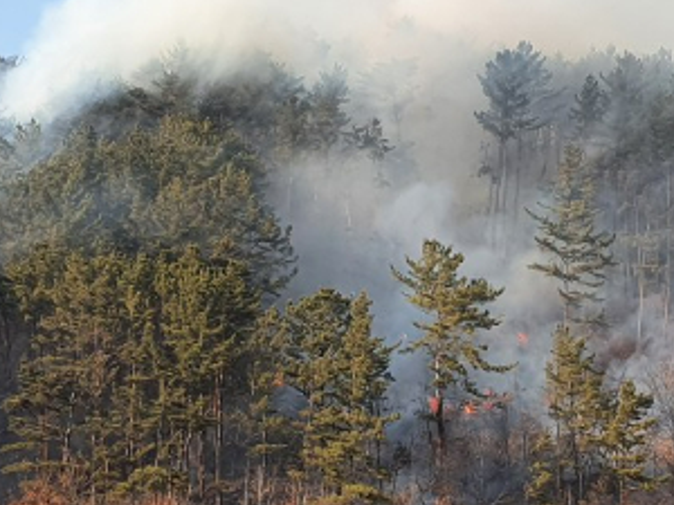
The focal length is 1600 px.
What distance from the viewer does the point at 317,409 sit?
6997cm

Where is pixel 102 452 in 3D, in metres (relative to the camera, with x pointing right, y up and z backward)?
(-9.53, -8.15, -65.75)

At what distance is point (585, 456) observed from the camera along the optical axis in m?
70.1

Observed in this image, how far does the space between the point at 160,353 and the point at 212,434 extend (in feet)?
25.6

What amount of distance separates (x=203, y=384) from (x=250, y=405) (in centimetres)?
254

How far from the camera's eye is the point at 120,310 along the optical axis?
71883 mm

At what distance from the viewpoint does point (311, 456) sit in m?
65.0

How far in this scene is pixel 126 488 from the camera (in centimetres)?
6367

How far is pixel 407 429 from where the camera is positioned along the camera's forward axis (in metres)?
77.0

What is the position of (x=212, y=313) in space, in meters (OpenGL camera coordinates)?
(-5.36, -2.63, -69.51)

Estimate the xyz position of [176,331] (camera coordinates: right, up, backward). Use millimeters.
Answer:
(-6848, -3373, -68965)

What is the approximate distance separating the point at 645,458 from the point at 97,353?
77.5 feet

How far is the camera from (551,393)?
71.1 metres

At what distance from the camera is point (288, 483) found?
2791 inches

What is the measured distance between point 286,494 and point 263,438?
2.99 metres

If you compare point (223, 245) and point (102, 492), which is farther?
point (223, 245)

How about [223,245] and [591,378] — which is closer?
[591,378]

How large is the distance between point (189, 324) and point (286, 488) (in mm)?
8523

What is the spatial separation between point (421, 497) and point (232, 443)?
35.0 feet

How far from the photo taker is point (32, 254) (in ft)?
252
